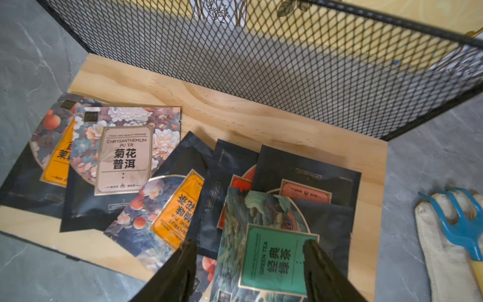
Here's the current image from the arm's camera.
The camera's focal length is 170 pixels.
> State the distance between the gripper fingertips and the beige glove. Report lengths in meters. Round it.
0.40 m
